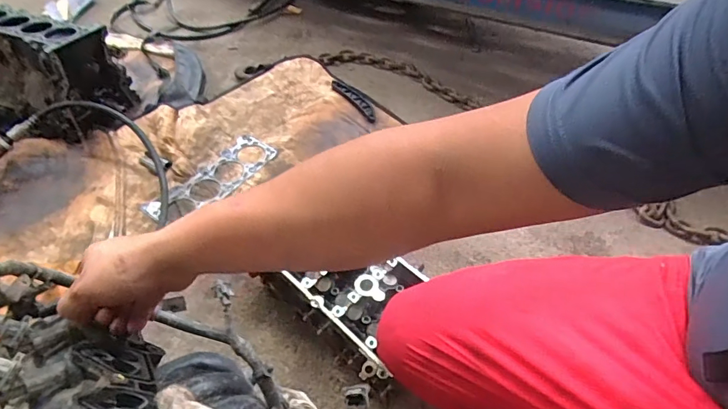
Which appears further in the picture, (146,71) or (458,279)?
(146,71)

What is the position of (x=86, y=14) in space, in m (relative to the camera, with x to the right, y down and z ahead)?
(-1.107, -0.759, 1.764)

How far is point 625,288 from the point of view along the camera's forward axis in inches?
19.41

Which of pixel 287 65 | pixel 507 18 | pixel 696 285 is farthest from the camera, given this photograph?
pixel 287 65

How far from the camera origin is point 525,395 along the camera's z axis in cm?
46.3

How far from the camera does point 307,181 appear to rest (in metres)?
0.318

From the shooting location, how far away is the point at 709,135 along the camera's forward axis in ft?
0.671

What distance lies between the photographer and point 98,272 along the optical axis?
13.95 inches

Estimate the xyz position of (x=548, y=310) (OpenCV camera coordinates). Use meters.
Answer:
(0.203, 0.118, 0.488)

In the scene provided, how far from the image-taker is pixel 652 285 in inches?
19.28

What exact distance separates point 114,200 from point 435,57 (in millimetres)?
1031

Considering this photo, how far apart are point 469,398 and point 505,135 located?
0.371 meters

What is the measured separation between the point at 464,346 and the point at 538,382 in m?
0.085

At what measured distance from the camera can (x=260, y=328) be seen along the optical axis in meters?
0.827

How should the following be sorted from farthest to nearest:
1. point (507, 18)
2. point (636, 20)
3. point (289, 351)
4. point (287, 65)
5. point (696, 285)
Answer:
point (287, 65)
point (507, 18)
point (636, 20)
point (289, 351)
point (696, 285)

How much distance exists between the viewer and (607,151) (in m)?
0.228

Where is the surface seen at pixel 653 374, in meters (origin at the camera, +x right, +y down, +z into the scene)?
(0.270, 0.158, 0.411)

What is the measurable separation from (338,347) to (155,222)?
506mm

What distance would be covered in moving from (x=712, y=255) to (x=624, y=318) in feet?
0.417

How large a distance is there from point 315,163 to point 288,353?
0.565 metres

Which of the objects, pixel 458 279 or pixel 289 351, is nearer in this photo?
pixel 458 279

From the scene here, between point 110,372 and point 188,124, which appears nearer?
point 110,372

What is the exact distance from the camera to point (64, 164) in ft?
3.519
